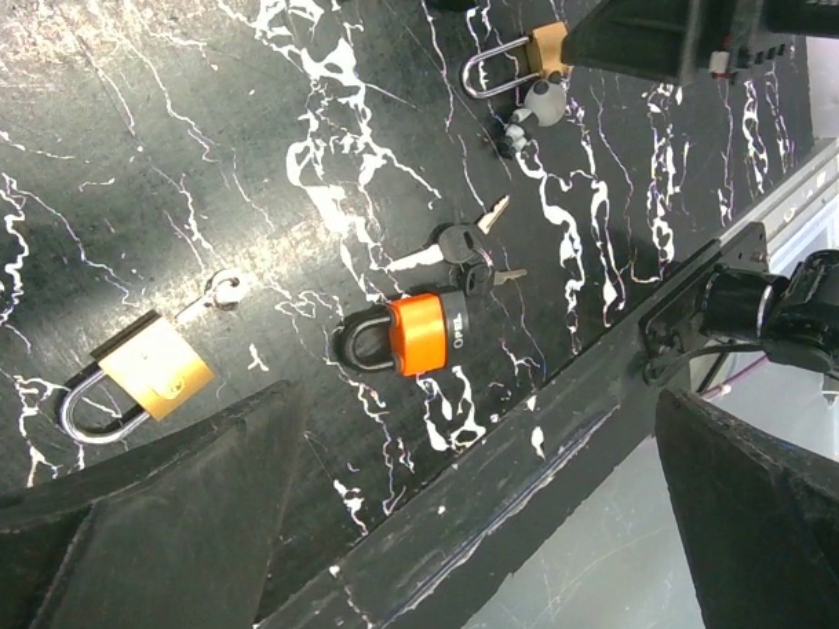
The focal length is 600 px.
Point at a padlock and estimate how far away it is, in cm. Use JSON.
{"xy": [146, 359], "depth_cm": 24.9}
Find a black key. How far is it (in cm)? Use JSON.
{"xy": [459, 240], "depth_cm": 34.6}
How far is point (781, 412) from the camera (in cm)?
71.6
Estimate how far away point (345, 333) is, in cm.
31.7
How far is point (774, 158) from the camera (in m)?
0.589
